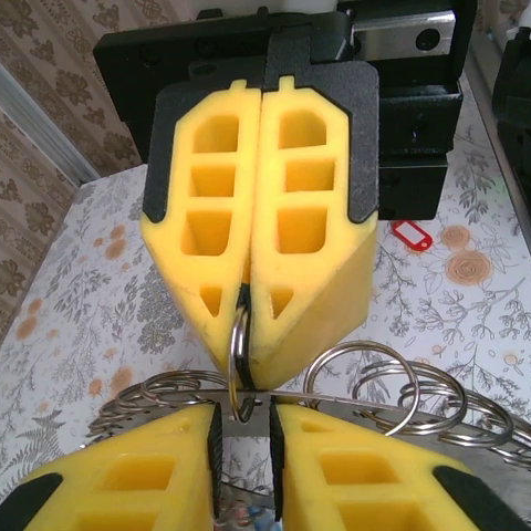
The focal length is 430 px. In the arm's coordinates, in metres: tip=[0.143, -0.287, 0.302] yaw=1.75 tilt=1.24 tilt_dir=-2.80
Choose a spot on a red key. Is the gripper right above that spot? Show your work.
Red key: at (413, 235)
Where the gripper would land: below the image
Gap right in the image ≈ 0.068 m
Gap up in the image ≈ 0.295 m
Image right, in the arm's axes = (cos(yaw), sin(yaw)) = (cos(1.75), sin(1.75)) = (-0.178, 0.984)
Image up, in the arm's axes = (-sin(yaw), cos(yaw)) = (-0.984, -0.178)
Move = gap right × image right + gap up × image up = 0.068 × (-0.178, 0.984) + 0.295 × (-0.984, -0.178) = (-0.302, 0.014) m
Target = tip + move = (0.143, -0.287) + (-0.302, 0.014) = (-0.159, -0.273) m
Length of the move = √((-0.302)² + 0.014²) = 0.302 m
Lined up (within 0.02 m)? 0.302 ≥ 0.02, so no
